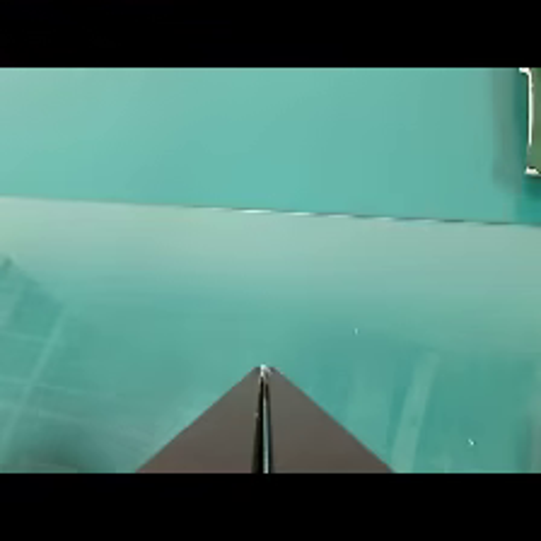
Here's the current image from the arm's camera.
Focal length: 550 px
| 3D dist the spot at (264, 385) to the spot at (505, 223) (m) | 0.549 |
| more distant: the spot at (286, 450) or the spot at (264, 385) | spot at (264, 385) |
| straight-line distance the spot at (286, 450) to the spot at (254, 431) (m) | 0.011 |
